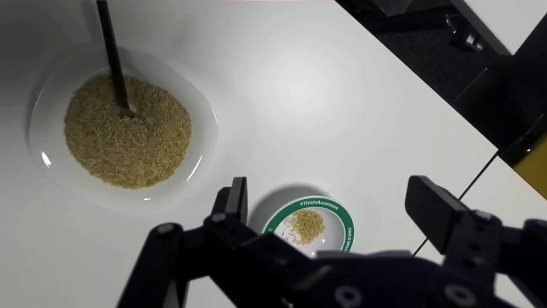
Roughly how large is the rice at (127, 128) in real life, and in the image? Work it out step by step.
True size ≈ 15.2 cm
Edge pixels: (106, 182), (146, 82)
Size in pixels = √((146 − 106)² + (182 − 82)²) = 108 px
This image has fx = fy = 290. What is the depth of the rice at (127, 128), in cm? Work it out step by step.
Depth = focal length × true size / size in pixels = 290 × 15.2 / 108 = 40.8 cm
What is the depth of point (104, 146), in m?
0.392
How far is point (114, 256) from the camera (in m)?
0.465
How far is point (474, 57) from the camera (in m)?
1.468
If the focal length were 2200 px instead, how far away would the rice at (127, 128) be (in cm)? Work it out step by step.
Depth = focal length × true size / size in pixels = 2200 × 15.2 / 108 = 309.6 cm
